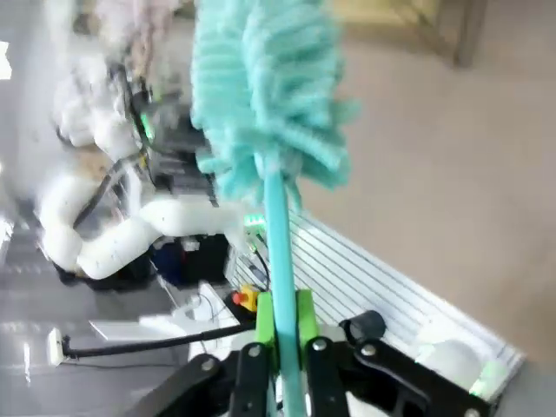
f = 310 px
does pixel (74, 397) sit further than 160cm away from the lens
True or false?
True

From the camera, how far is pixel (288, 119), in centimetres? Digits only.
13.1

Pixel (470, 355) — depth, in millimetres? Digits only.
499

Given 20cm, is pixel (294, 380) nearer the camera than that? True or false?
True

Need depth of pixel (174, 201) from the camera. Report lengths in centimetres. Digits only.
87.5

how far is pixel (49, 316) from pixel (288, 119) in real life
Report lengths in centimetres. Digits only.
447.0

